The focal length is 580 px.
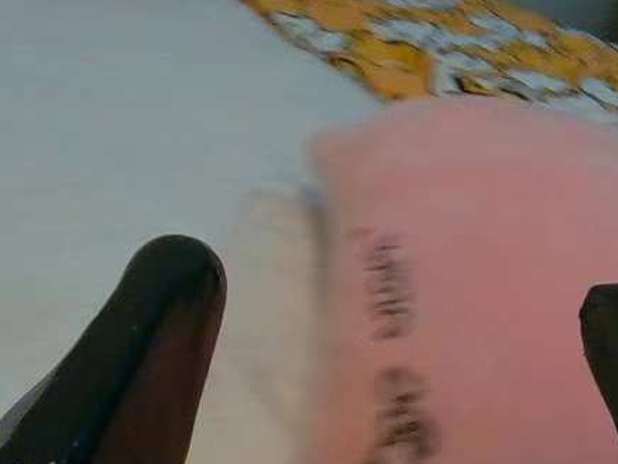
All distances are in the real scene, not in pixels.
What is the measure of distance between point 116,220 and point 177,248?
0.36 m

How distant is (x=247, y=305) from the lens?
37.6cm

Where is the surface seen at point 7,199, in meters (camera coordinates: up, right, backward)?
(0.023, -0.217, -0.436)

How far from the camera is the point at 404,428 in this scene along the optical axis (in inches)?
7.02

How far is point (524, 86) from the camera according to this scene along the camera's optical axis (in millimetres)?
799

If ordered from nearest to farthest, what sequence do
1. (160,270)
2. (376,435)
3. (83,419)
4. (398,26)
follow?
(83,419)
(160,270)
(376,435)
(398,26)

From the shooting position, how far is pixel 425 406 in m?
0.18

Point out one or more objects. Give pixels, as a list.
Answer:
- soft pink square pillow (535, 330)

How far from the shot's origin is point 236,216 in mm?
459

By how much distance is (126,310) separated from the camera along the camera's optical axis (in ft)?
0.26

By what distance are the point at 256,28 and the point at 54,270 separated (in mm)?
616

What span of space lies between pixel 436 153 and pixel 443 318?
0.394 ft

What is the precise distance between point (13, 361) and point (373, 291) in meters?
0.20

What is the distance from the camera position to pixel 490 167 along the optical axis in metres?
0.27

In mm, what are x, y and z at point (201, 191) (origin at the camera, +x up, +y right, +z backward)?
(33, -87, -482)

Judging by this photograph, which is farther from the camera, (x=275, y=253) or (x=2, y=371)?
(x=275, y=253)

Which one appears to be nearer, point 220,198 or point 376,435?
point 376,435

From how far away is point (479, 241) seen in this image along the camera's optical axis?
0.23 metres
